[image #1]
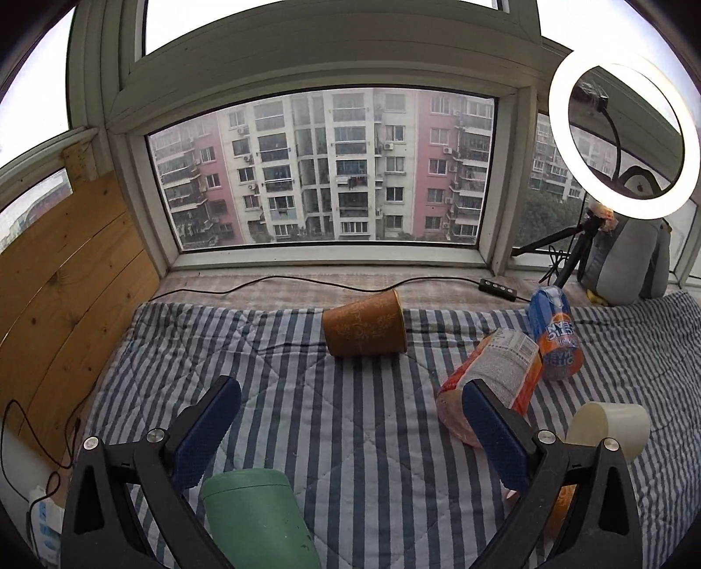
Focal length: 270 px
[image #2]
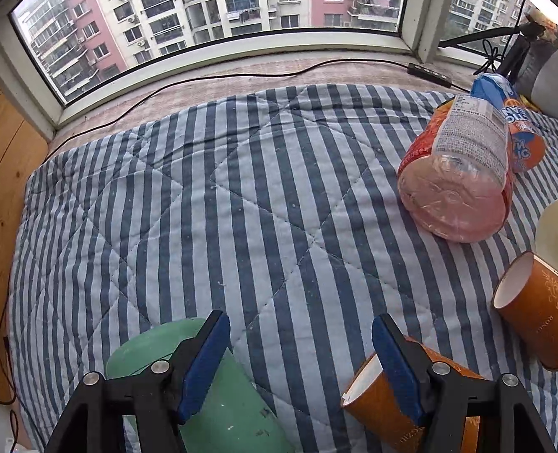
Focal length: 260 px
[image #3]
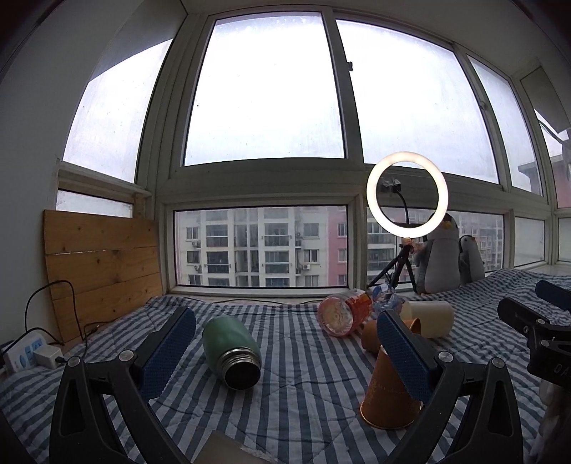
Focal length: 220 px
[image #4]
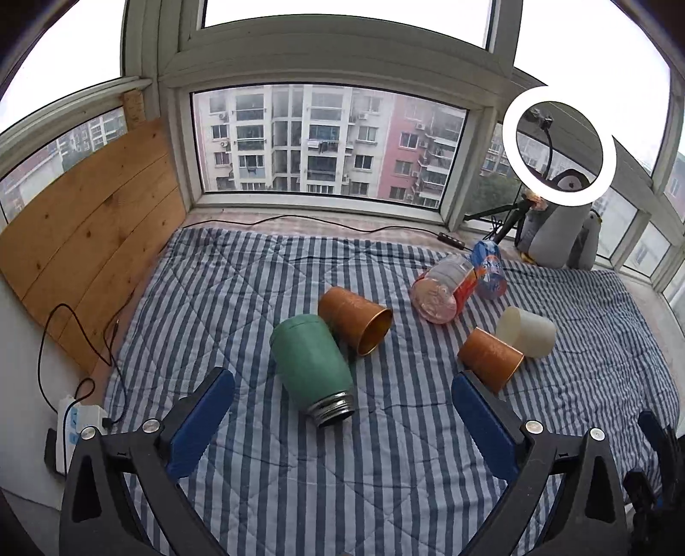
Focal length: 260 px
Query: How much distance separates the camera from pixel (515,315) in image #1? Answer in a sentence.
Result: The distance from the camera to pixel (515,315) in image #1 comes out to 34.5 cm.
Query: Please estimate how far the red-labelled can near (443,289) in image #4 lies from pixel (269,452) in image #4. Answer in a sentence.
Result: The red-labelled can near (443,289) in image #4 and pixel (269,452) in image #4 are 31.0 cm apart.
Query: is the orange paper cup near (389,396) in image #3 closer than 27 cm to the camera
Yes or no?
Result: Yes.
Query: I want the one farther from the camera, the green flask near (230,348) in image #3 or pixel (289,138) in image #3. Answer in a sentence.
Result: Between the green flask near (230,348) in image #3 and pixel (289,138) in image #3, the greater distance from the camera belongs to pixel (289,138) in image #3.
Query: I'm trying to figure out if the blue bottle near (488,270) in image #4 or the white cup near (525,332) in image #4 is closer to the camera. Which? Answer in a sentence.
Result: Between the blue bottle near (488,270) in image #4 and the white cup near (525,332) in image #4, the lens is nearest to the white cup.
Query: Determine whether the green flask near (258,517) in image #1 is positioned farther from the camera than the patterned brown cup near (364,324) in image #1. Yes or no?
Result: No.
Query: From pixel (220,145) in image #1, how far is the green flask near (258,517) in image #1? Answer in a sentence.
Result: As the crow flies, pixel (220,145) in image #1 to the green flask near (258,517) in image #1 is 50.9 cm.
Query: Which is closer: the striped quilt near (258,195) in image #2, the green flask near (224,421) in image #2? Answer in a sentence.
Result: Looking at the striped quilt near (258,195) in image #2 and the green flask near (224,421) in image #2, the camera sits closer to the green flask.
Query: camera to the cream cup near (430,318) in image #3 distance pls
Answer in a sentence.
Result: The scene depth at the cream cup near (430,318) in image #3 is 31.0 cm.
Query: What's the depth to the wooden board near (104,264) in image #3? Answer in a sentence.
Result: In camera coordinates, the wooden board near (104,264) in image #3 has a depth of 41.1 cm.
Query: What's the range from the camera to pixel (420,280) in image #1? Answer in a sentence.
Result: The distance from the camera to pixel (420,280) in image #1 is 44.1 cm.
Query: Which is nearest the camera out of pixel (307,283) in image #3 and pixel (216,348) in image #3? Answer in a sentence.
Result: When pixel (307,283) in image #3 and pixel (216,348) in image #3 are compared by distance to the camera, the closer is pixel (216,348) in image #3.
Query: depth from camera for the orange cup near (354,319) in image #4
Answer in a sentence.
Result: Judging by eye, the orange cup near (354,319) in image #4 is 32.2 cm from the camera.
